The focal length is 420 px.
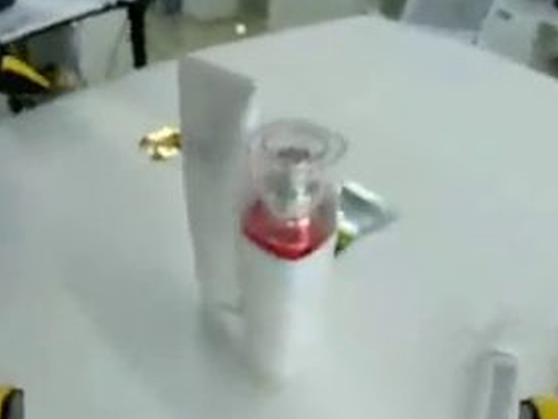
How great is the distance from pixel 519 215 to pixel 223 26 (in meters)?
3.573

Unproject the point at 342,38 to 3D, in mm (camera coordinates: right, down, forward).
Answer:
(145, -385, 889)

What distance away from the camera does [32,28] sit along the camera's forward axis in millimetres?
558

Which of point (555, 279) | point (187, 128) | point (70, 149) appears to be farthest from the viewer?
point (70, 149)

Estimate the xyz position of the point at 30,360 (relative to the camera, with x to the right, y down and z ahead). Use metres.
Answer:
(-0.181, 0.111, 0.256)

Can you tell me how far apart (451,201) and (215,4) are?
12.298ft

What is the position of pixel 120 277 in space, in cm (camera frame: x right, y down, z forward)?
(-13.1, 5.6, 32.7)

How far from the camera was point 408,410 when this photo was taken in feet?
0.806

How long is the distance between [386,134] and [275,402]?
0.389m

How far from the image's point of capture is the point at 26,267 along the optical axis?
0.326 metres

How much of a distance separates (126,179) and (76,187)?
0.187ft

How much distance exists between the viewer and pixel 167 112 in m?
0.565

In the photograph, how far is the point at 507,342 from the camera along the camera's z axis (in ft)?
0.936

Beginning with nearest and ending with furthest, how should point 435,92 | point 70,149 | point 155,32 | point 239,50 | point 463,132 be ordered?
point 70,149
point 463,132
point 435,92
point 239,50
point 155,32

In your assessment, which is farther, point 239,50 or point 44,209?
point 239,50

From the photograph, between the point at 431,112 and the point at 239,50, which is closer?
the point at 431,112

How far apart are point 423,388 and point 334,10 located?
275.9 cm

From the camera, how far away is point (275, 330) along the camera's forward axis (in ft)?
0.722

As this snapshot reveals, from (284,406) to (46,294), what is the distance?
0.211m

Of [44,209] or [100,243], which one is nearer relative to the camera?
[100,243]

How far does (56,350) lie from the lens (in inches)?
10.46

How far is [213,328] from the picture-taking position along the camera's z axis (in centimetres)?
29.4

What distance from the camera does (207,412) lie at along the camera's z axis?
24.3 centimetres
